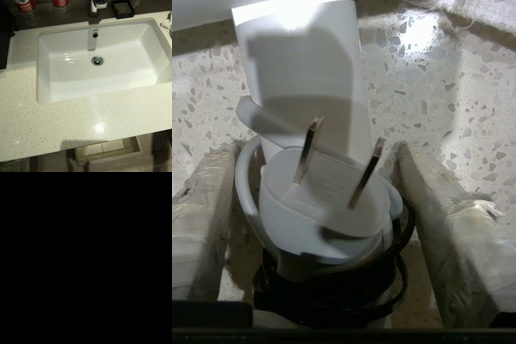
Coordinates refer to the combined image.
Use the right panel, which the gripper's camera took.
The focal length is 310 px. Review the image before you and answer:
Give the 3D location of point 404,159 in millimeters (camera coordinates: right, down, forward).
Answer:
(24, -5, 135)

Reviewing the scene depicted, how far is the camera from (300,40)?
0.095m

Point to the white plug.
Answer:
(321, 205)

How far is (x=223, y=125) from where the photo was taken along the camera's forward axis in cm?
13.9

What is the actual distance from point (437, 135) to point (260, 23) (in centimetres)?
9.0

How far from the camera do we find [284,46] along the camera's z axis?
9.6cm

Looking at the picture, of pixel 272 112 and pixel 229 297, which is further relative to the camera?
pixel 229 297

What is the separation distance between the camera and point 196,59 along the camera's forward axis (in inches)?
5.14

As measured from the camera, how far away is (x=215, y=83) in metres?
0.134

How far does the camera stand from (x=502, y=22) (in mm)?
128

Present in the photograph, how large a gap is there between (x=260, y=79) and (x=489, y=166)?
0.359ft

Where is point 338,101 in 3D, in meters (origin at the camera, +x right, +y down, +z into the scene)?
(-0.002, -0.022, 0.099)

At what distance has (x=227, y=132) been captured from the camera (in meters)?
0.140

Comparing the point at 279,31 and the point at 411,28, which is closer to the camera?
the point at 279,31

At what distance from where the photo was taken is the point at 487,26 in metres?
0.136
